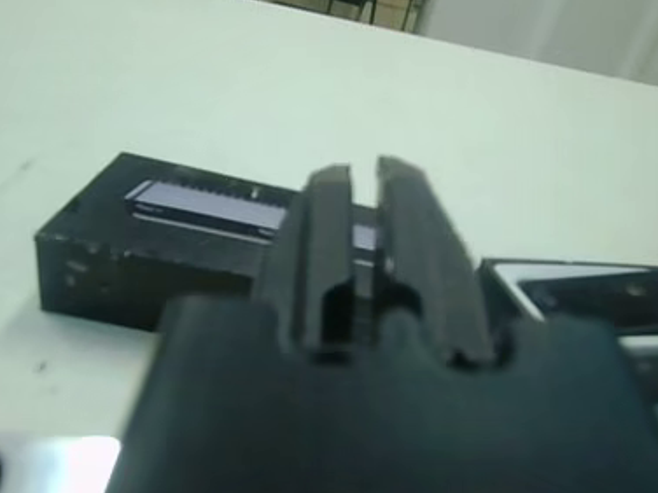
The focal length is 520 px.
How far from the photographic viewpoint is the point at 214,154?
0.24 m

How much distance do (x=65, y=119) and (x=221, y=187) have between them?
11.8cm

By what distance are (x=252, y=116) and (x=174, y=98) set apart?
0.04 metres

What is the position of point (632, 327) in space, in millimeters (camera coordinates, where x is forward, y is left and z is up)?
(158, -95, -26)

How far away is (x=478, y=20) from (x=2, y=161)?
2.60 metres

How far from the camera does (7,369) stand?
0.13m

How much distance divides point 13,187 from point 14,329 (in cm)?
7.2

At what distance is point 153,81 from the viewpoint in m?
0.31

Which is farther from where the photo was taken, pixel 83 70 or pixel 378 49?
pixel 378 49

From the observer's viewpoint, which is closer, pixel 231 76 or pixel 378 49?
pixel 231 76

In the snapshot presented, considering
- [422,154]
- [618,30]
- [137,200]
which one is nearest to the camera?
[137,200]

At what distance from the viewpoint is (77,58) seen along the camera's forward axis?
0.31 m

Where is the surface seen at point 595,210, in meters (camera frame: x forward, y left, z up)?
(0.295, -0.157, 0.021)

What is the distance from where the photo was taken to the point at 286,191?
0.576ft

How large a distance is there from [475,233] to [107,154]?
0.17 meters

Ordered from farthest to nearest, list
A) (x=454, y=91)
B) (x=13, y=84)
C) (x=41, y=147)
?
(x=454, y=91), (x=13, y=84), (x=41, y=147)

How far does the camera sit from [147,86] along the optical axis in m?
0.30

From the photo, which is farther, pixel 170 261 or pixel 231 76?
pixel 231 76

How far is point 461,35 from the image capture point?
2.44 m

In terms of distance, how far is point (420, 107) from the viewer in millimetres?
390

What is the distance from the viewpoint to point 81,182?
200 mm

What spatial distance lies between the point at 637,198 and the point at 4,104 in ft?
1.20

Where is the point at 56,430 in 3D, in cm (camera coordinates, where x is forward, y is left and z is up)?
(11.6, 5.8, -3.9)
